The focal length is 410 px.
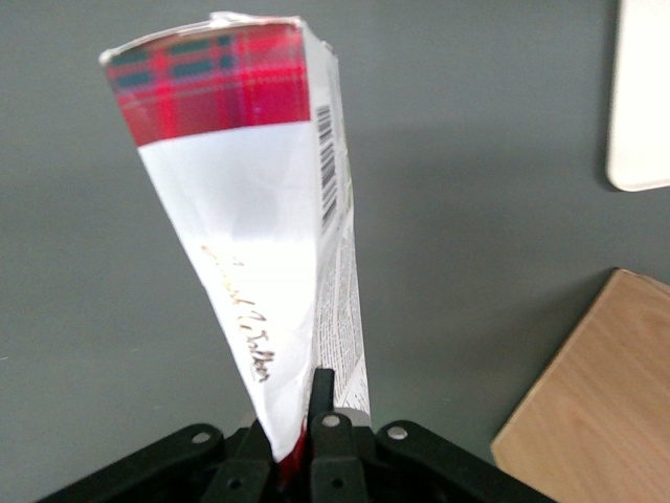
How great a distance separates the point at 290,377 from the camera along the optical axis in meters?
0.105

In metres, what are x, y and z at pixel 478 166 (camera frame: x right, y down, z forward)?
(0.169, -0.109, 0.487)

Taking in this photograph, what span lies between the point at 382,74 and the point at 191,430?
433 mm

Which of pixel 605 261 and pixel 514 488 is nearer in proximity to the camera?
pixel 514 488

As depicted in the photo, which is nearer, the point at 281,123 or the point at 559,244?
the point at 281,123

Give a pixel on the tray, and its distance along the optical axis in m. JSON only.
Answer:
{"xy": [640, 104], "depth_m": 0.451}

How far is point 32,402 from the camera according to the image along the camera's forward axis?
1.993 ft

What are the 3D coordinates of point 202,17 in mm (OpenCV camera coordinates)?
(-141, -249, 419)

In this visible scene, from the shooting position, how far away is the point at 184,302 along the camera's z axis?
0.542 meters

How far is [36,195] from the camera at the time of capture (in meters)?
0.496

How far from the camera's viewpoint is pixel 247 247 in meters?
0.095

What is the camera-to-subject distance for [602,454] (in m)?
0.453

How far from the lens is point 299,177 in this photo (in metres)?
0.092

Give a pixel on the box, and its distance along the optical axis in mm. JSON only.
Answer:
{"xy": [246, 209], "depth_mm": 93}

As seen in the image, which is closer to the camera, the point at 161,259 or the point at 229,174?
the point at 229,174

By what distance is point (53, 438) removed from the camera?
2.082 ft

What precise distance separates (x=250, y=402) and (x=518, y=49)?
0.574 meters

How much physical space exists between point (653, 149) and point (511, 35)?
215mm

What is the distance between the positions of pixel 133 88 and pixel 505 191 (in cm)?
48.4
